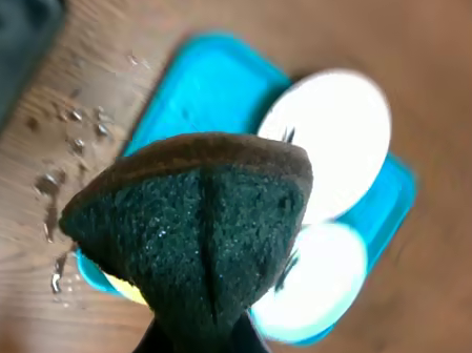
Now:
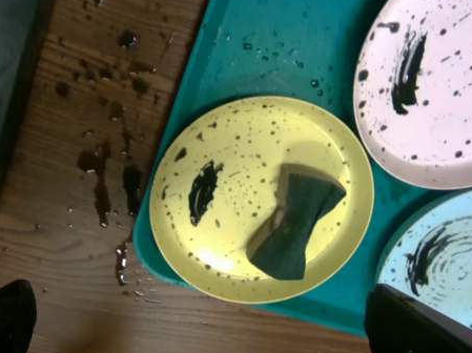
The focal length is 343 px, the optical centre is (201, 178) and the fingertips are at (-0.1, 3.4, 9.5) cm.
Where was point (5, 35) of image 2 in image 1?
out of view
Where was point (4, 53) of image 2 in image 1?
out of view
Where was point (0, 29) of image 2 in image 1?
out of view
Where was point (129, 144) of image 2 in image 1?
[83, 174]
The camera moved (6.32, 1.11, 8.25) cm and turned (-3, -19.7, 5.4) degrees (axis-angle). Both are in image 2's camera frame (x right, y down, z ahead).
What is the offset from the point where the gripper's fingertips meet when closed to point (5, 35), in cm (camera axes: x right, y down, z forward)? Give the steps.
Match in image 1: out of view, so can't triangulate
Depth by eye ~ 24.7 cm
Right of the camera ~ -14.3 cm
Down from the camera ~ -10.4 cm
Offset = (right, down, depth) - fingertips = (-14.3, -10.4, 24.7) - (-0.1, 3.4, 9.5) = (-14.2, -13.8, 15.2) cm
Between the fingers? no
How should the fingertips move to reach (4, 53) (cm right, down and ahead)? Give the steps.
Match in image 1: out of view, so can't triangulate
Depth by eye ~ 25.1 cm
Right of the camera ~ -14.6 cm
Down from the camera ~ -9.3 cm
Offset = (right, down, depth) - fingertips = (-14.6, -9.3, 25.1) - (-0.1, 3.4, 9.5) = (-14.5, -12.7, 15.6) cm
Between the fingers? no
